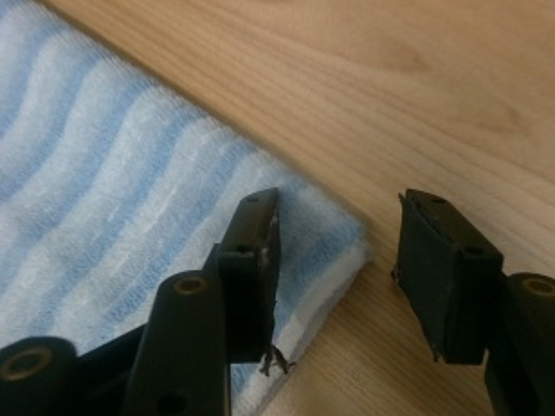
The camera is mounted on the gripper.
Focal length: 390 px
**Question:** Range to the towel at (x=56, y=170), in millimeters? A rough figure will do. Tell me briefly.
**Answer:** The distance between the lens and the towel at (x=56, y=170) is 137mm.

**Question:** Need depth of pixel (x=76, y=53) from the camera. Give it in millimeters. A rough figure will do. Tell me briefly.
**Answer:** The camera is separated from pixel (x=76, y=53) by 139mm.

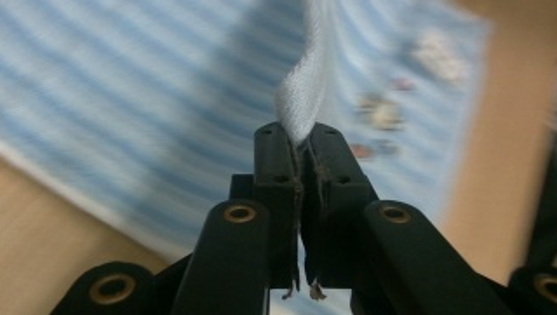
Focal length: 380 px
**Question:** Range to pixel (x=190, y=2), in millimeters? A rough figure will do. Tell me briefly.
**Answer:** The distance between the lens and pixel (x=190, y=2) is 225mm.

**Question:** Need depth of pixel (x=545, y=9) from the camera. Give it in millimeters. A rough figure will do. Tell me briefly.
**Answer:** The camera is separated from pixel (x=545, y=9) by 332mm.

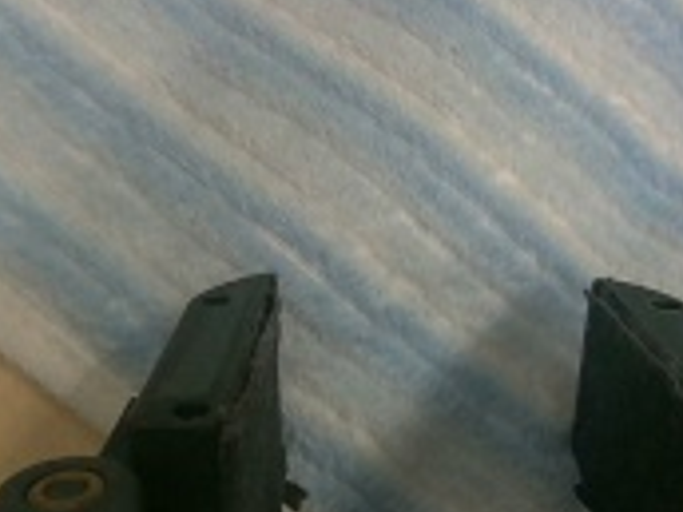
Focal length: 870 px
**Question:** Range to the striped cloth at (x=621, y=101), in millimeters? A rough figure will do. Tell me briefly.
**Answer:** The distance between the lens and the striped cloth at (x=621, y=101) is 138mm.

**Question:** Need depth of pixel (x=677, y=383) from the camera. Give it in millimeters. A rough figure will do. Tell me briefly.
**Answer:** The camera is separated from pixel (x=677, y=383) by 80mm.

